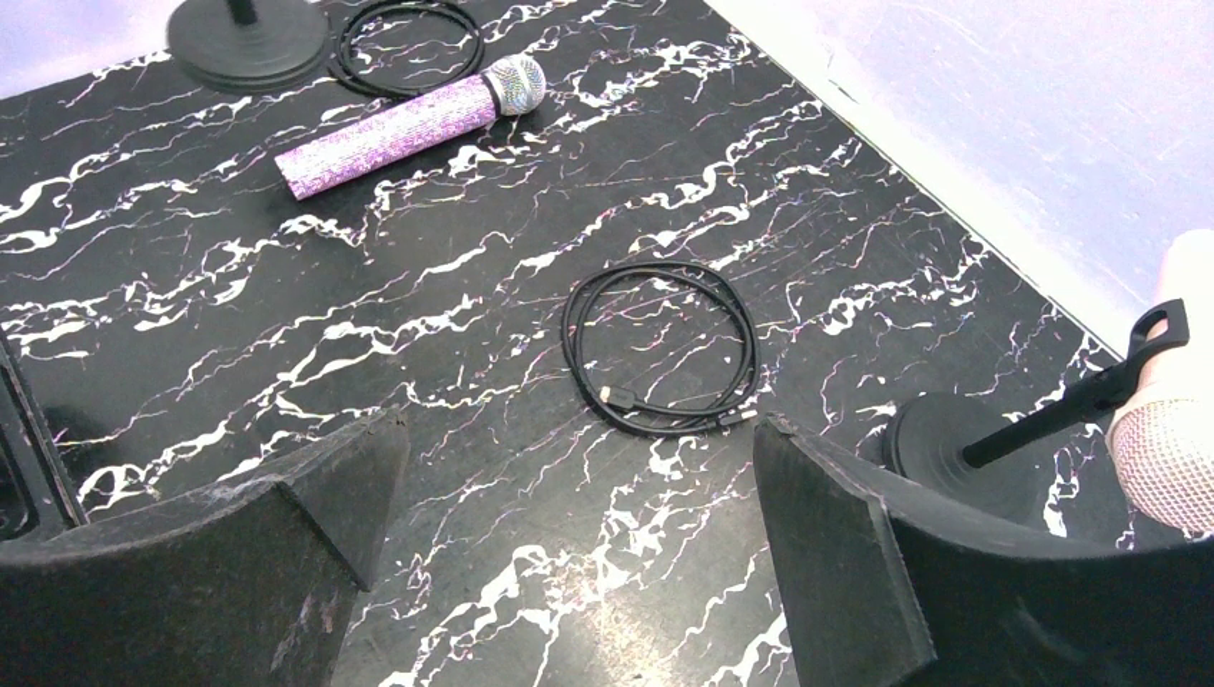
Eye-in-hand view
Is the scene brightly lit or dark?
The scene is brightly lit, with the pale walls looking almost washed out.
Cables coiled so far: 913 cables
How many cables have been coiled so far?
So far, 913 cables have been coiled.
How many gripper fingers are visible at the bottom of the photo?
Two gripper fingers are visible.
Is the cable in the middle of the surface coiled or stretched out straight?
It is coiled into a loop.
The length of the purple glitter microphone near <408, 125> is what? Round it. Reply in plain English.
The longest measurement of the purple glitter microphone near <408, 125> is around 24 cm.
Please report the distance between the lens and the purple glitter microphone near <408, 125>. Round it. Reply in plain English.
The photo places the purple glitter microphone near <408, 125> at a depth of 51 cm.
